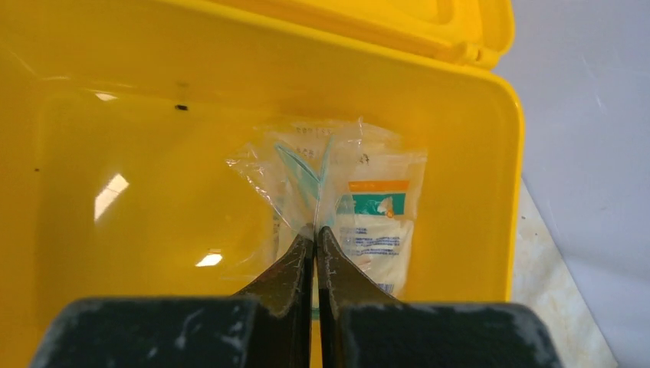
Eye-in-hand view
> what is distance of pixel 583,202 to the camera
12.3 inches
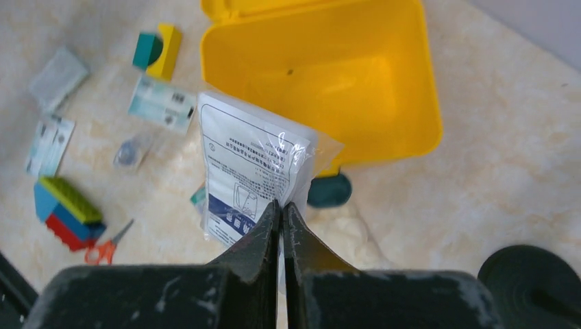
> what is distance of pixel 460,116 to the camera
14.7 inches
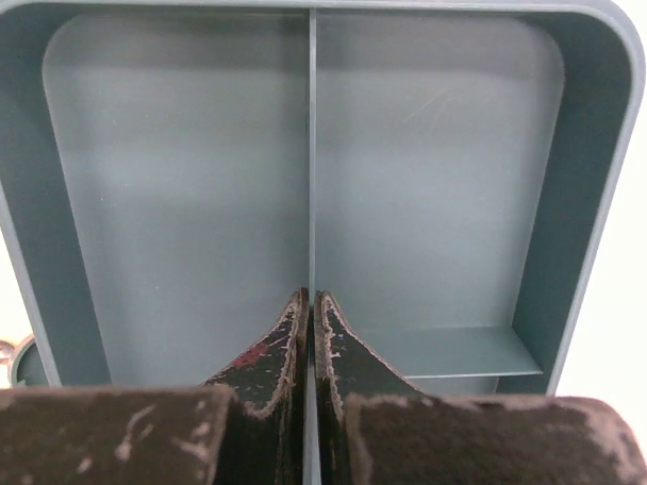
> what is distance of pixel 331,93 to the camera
4.9 inches
